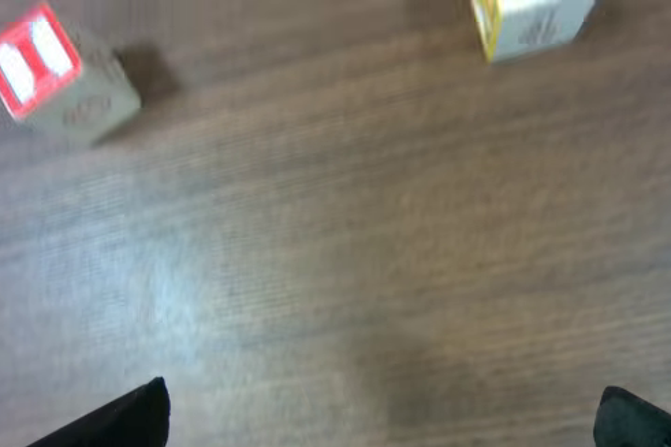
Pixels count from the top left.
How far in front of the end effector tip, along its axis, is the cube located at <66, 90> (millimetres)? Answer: 82 mm.
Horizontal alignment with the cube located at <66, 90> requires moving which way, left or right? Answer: Left.
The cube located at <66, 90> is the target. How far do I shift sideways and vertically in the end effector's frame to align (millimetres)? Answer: Left 106 mm; up 57 mm.
